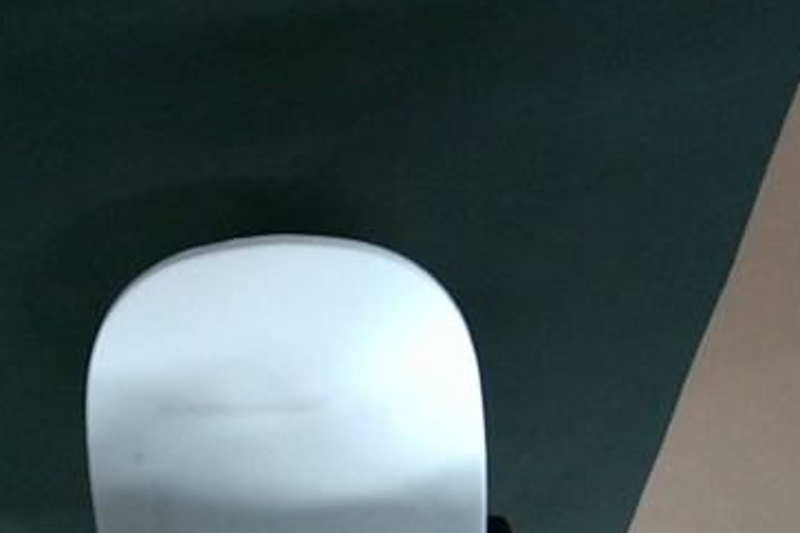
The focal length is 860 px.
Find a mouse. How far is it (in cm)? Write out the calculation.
Pixel: (285, 401)
Edges: (93, 500), (485, 490)
Apparent span = √((485 − 93)² + (500 − 490)²) = 392 px
Actual span ≈ 5.9 cm
Distance = focal length × actual span ÷ apparent span = 860 × 5.9 ÷ 392 = 12.9 cm
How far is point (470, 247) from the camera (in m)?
0.163
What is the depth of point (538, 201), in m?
0.160
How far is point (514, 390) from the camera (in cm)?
18.5
